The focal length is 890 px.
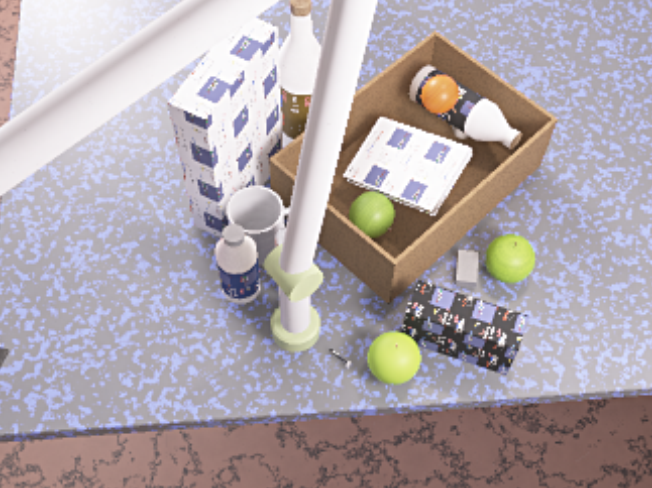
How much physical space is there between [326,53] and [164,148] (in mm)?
687

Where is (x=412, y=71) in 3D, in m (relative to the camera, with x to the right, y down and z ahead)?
(0.148, -0.289, 1.522)

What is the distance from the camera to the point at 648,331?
134.5 cm

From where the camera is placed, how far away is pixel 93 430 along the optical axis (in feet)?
4.122

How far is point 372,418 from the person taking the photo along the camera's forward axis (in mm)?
2172

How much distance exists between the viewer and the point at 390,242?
4.657 feet

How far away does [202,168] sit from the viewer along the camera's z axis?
1.276 meters

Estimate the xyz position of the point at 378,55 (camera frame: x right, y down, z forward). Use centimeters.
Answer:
(9.6, -33.8, 163.4)

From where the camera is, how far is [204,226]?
4.655 ft

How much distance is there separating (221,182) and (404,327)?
341mm

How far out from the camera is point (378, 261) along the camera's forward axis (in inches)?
51.00

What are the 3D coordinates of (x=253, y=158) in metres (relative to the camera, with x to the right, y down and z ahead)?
(-0.111, -0.130, 1.386)

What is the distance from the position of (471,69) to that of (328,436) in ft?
3.395

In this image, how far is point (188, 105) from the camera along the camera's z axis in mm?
1185

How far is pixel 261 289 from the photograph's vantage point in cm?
137.5
